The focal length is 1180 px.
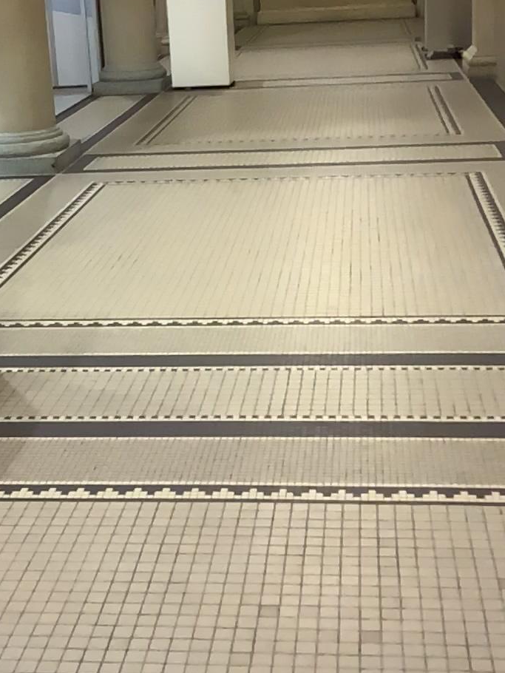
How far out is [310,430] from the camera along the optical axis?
3.63m

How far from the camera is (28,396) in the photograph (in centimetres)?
396

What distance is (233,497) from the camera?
3.24 m

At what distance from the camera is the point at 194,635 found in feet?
8.58

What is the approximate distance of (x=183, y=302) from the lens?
481cm

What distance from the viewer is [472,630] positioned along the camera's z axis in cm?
259

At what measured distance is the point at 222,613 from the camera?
270 centimetres

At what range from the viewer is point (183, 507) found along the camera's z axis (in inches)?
126

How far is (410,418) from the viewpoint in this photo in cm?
368
